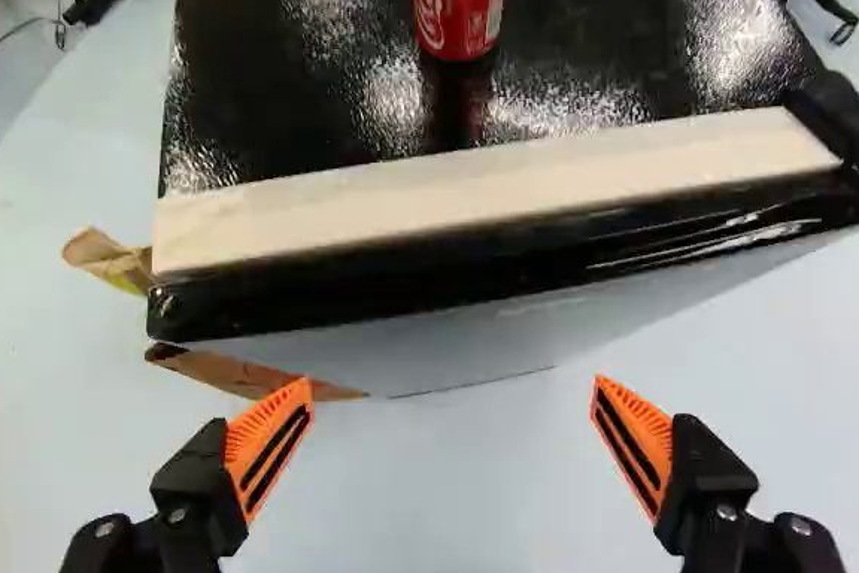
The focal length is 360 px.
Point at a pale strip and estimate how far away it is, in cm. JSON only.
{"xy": [379, 203], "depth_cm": 21.5}
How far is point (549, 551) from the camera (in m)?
0.843
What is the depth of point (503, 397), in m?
0.957
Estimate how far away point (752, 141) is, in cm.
23.0
